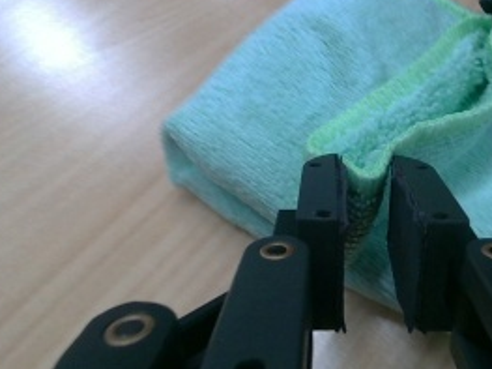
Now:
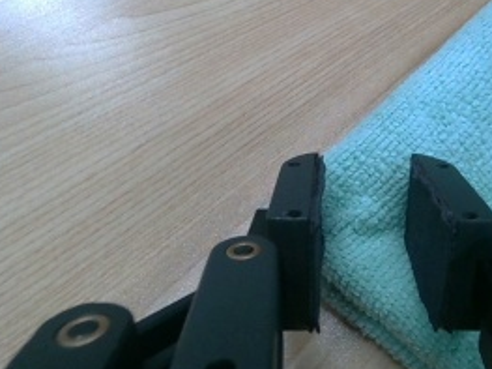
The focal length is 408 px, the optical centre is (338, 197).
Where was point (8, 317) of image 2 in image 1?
[12, 251]
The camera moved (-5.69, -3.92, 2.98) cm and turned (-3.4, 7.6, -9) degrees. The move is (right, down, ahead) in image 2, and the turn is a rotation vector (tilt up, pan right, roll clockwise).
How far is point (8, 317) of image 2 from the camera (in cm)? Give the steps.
In image 1: (12, 251)
Lens distortion: small
With the camera's turn undone = (12, 251) rotated by (3.4, -7.6, 9) degrees = (-90, 169)
Disparity in y = 169 - 317 = -148 px
Pixels from centre = 169 - 197 = -28 px
Depth = (focal length * move down - pixels from centre * move ahead) / disparity = (408 * (-3.92) - (-28) * 2.98) / (-148) = (-1599.36 - (-83.44)) / (-148) = -1515.92 / (-148) = 10.2 cm
